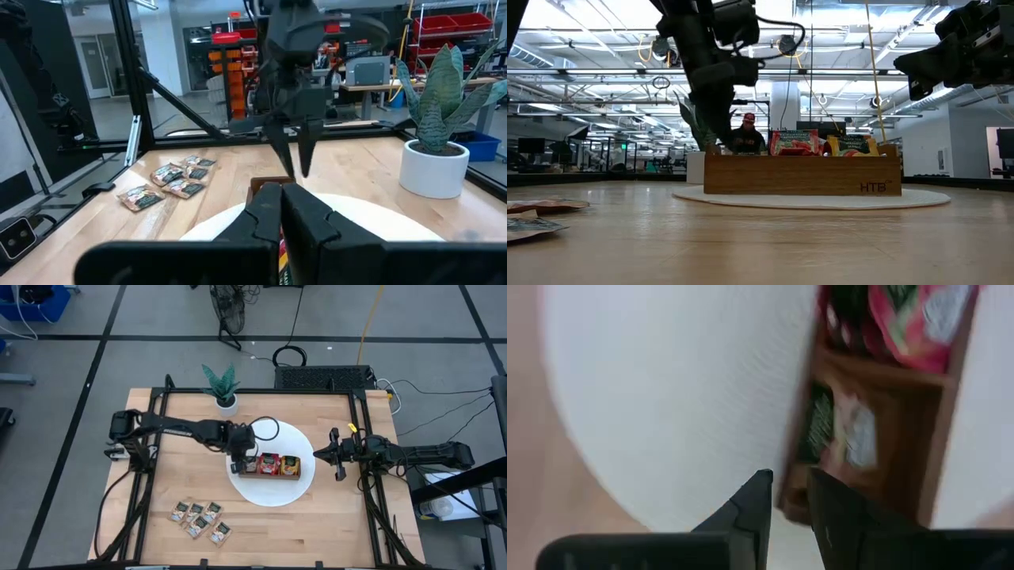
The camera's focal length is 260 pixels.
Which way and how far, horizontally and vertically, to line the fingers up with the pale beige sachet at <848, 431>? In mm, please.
right by 36 millimeters; up by 7 millimeters
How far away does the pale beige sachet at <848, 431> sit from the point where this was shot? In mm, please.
around 140 millimeters
